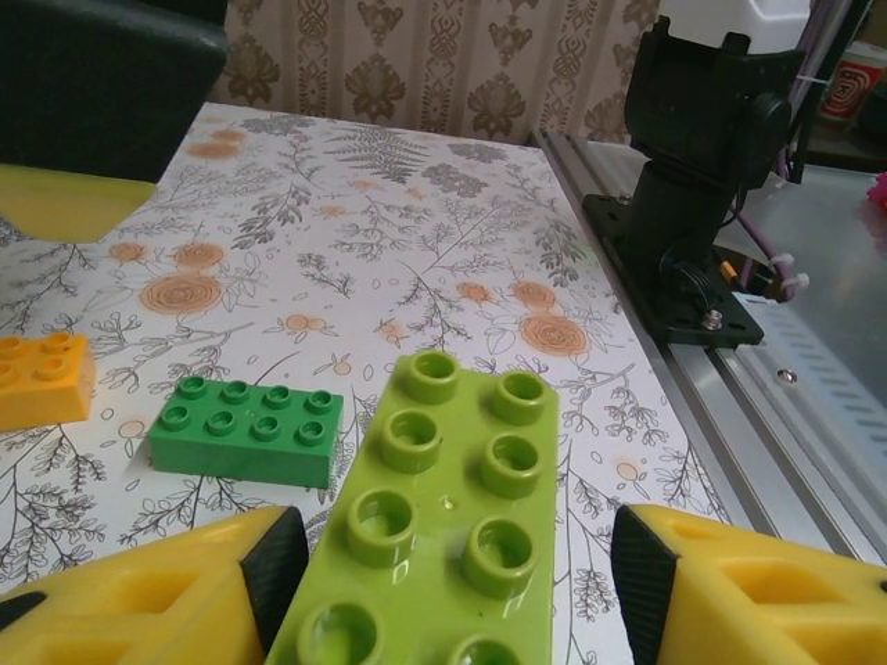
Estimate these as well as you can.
- From the camera's view, the orange brick at pixel column 42, row 377 is not on which side of the long lime-green brick at pixel column 444, row 513: right or left?
Options: right | left
- right
- If x-coordinates increased from the right edge toward the left edge, would the long lime-green brick at pixel column 444, row 513 have a higher x-coordinate than the dark green brick at pixel column 247, row 432?
Options: yes | no
- no
- Suppose the image is cut in two down the middle and only the left piece is saved. Is the dark green brick at pixel column 247, row 432 in the saved piece?
Options: no | yes
- yes
